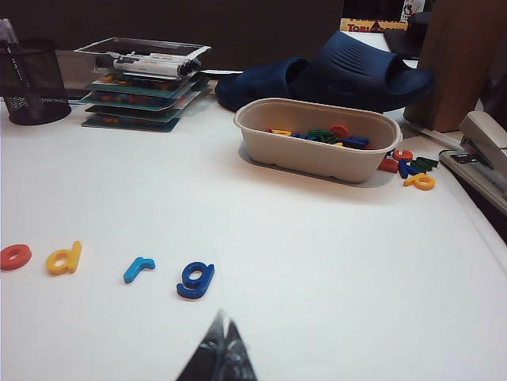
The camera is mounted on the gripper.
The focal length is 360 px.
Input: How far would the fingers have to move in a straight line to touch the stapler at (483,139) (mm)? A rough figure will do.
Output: 394mm
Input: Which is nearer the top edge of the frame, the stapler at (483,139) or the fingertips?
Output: the stapler at (483,139)
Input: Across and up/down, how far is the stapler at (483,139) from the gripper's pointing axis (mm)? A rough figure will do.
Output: 244mm to the right, 75mm down
